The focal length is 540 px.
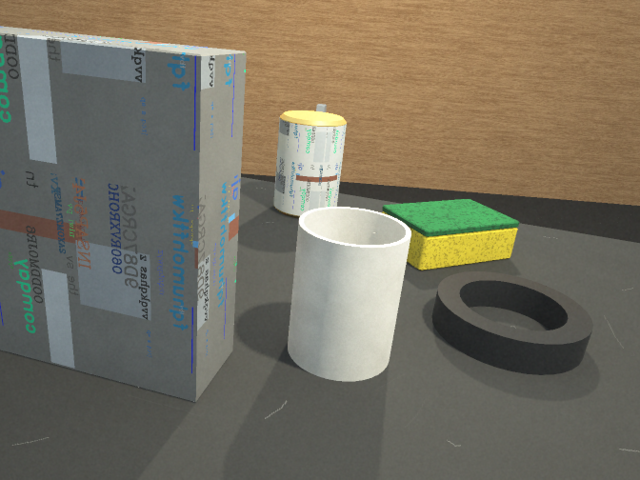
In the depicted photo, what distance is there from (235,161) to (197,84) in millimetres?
64

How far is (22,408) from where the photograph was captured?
0.922 ft

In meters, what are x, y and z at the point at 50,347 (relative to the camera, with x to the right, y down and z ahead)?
(-0.161, 0.064, 0.313)

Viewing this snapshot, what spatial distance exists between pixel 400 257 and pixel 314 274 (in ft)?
0.168

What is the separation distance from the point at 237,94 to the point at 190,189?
0.061 m

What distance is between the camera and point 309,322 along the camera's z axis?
32.8 cm

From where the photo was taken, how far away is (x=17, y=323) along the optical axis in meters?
0.312

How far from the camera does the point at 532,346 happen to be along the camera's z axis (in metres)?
0.356

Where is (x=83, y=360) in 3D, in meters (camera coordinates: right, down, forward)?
(-0.140, 0.071, 0.310)

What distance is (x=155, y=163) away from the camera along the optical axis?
0.834 feet

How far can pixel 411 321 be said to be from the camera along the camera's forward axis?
41.3 cm

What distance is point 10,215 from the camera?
0.286 meters

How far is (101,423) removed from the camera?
27.8 centimetres

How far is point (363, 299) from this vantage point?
0.314 meters

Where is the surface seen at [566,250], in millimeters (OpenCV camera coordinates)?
(264, 12, 591)

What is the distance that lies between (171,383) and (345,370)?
104mm

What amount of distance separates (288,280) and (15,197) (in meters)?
0.229
